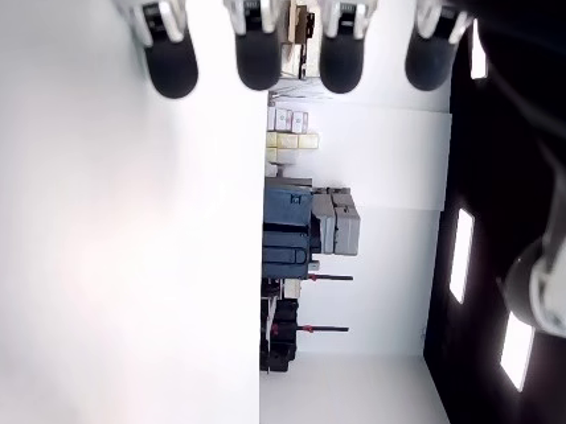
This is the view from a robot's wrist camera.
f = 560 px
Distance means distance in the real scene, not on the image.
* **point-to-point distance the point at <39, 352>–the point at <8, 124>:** 1.8 inches
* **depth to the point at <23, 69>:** 3.5 inches
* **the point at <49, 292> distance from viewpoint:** 4.2 inches
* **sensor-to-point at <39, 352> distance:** 4.0 inches
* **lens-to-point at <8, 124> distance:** 3.4 inches
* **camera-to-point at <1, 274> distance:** 3.5 inches
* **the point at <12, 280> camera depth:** 3.6 inches
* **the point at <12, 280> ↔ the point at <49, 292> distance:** 0.6 inches
